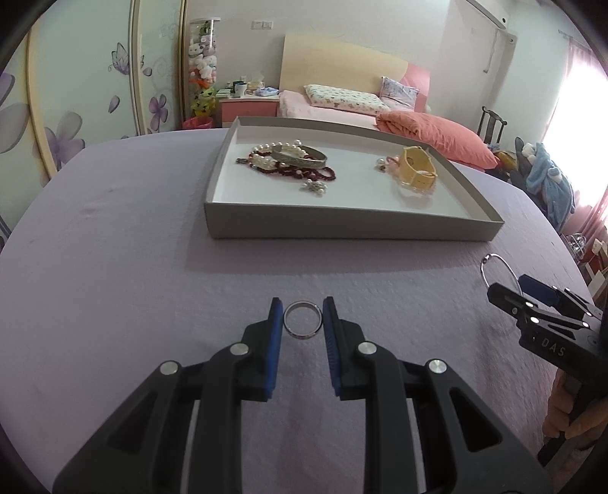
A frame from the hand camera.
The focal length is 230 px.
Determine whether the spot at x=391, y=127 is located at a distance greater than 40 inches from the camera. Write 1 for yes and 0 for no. 1
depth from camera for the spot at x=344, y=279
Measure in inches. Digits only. 6.6
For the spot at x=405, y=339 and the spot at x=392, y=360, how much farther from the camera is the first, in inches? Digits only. 2.9
